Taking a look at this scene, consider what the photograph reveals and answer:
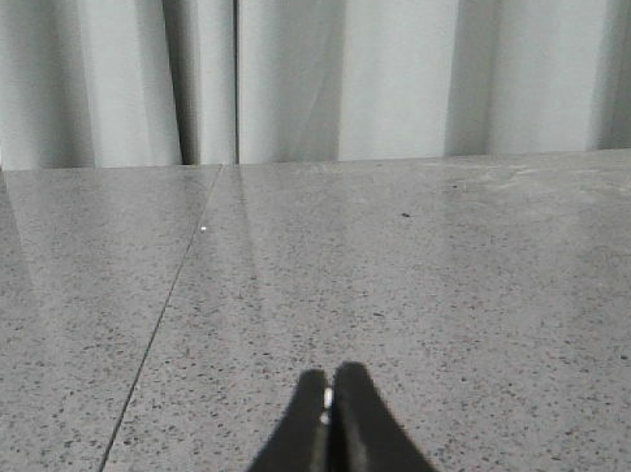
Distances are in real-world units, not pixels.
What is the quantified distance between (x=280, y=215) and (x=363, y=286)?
6.11 inches

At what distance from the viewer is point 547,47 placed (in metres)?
0.68

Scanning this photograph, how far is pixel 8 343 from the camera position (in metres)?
0.34

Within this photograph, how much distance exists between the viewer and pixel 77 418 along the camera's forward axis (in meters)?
0.28

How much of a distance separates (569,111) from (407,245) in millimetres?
351

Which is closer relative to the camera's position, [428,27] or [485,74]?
[428,27]

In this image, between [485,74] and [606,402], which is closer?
[606,402]

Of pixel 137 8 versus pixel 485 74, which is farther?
pixel 485 74

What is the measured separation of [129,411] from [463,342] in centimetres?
16.7

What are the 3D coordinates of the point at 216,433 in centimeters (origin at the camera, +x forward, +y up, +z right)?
(26.9, -8.3, -4.1)

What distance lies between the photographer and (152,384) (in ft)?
1.00

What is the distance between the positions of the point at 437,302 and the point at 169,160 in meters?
0.41

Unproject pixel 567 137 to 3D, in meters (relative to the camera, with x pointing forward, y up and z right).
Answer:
(0.714, 0.110, 0.282)

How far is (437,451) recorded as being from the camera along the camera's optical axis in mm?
253

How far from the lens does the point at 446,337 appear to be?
33.7cm

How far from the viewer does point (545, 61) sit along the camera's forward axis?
68.7 cm

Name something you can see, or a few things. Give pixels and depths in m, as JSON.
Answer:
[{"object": "speckled grey table", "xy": [501, 306], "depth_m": 0.368}]

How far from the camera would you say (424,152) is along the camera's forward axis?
71.3 centimetres
